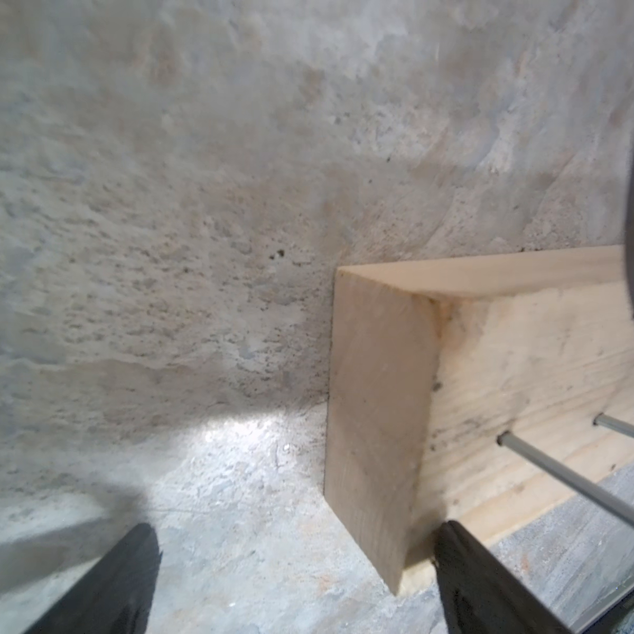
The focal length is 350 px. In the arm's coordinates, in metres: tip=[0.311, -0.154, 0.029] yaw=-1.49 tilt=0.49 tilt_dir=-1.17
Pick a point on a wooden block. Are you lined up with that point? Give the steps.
Wooden block: at (381, 411)
Where the gripper would land: (267, 482)
Gap right in the picture ≈ 0.022 m
Gap up in the picture ≈ 0.031 m
Picture right, in the arm's axes = (cos(yaw), sin(yaw)) = (cos(-1.49), sin(-1.49)) = (0.081, -0.997)
Picture up, in the arm's axes = (-sin(yaw), cos(yaw)) = (0.997, 0.081)
Move = gap right × picture right + gap up × picture up = 0.022 × (0.081, -0.997) + 0.031 × (0.997, 0.081) = (0.033, -0.019) m
New position = tip + move = (0.311, -0.154) + (0.033, -0.019) = (0.344, -0.173) m
Length of the move = √(0.033² + (-0.019)²) = 0.038 m
Lined up (within 0.02 m)? 0.038 ≥ 0.02, so no
